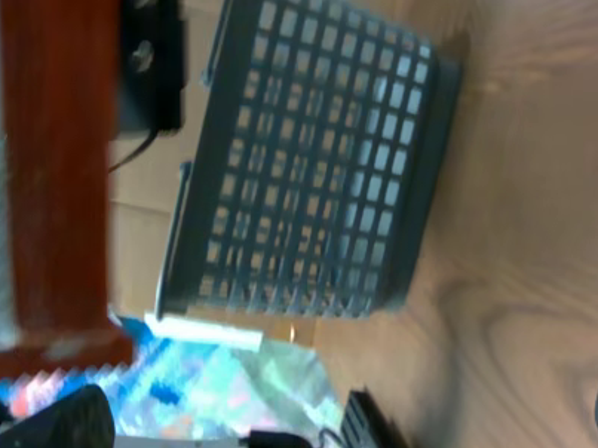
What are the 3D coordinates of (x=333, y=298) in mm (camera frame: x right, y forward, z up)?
(40, 549, -86)

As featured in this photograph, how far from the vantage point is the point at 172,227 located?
1.603ft

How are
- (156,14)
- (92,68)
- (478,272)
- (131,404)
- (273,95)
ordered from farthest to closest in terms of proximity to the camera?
(131,404) → (273,95) → (478,272) → (156,14) → (92,68)

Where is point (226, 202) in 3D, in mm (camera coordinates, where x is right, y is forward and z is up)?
(-73, 505, 22)

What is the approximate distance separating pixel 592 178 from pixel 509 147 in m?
0.119

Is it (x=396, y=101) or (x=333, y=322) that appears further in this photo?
(x=333, y=322)

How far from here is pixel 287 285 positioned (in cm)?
53.3

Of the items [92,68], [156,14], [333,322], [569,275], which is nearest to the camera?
[92,68]

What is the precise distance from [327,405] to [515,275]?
2.548ft

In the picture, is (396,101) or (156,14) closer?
(156,14)

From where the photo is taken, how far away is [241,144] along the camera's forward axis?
50.3 centimetres

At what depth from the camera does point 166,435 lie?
1.011 m

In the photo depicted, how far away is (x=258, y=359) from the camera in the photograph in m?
1.012

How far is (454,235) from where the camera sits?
1.598 ft

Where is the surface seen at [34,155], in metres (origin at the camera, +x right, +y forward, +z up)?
(-0.053, 0.103, 0.014)

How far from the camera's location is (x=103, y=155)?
108 millimetres

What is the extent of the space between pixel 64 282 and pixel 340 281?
0.447m

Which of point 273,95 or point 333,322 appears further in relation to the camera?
point 333,322

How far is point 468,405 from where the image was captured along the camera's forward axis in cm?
39.3

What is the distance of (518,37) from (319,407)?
85.1cm

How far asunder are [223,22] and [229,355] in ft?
2.303

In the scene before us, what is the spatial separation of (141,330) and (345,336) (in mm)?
427

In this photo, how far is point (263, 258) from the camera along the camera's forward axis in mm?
522
